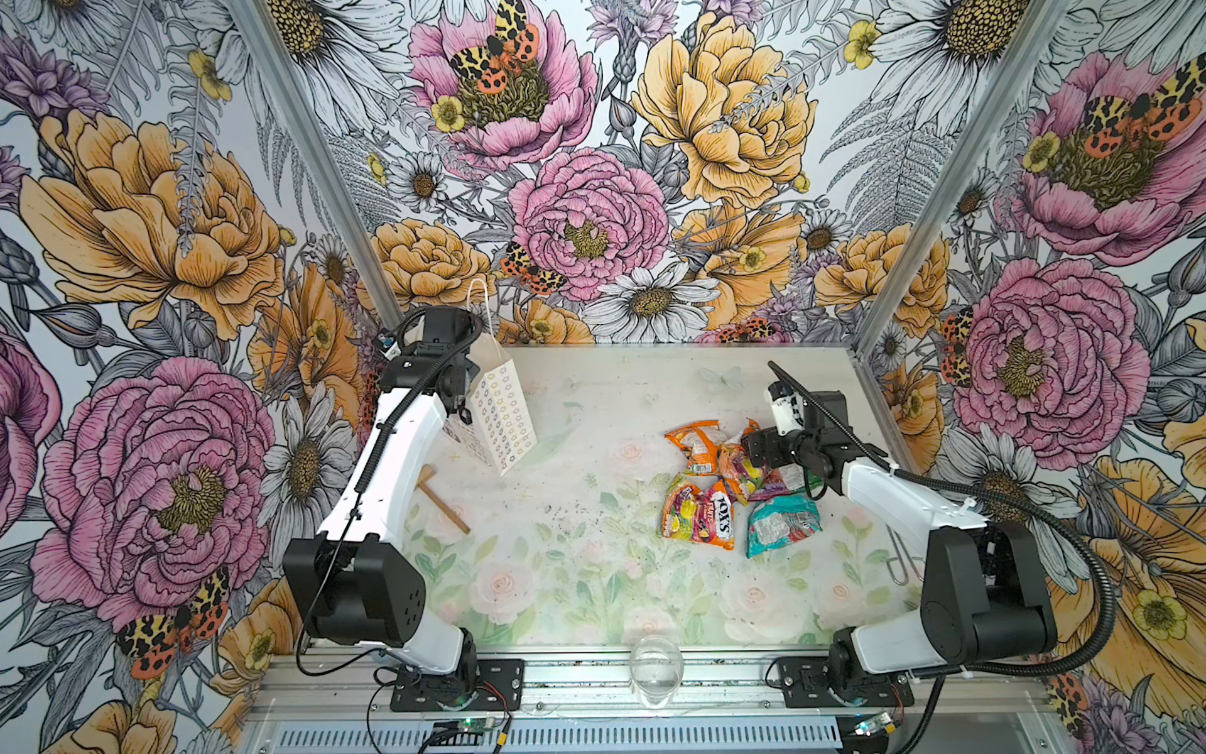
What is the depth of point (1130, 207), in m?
0.627
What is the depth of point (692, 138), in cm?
88.9
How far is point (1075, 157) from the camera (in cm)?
70.1
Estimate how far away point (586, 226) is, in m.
1.014
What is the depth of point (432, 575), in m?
0.865
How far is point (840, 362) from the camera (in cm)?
123.4
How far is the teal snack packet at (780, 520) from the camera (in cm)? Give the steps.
Real size: about 9.2 cm
Opposite edges: (772, 496), (787, 545)
Apparent size = sqrt((787 - 772)^2 + (545 - 496)^2) = 51 px
Focal length: about 480 px
Distance from the camera = focal length * real size / apparent size = 480 * 9.2 / 51 = 86.6 cm
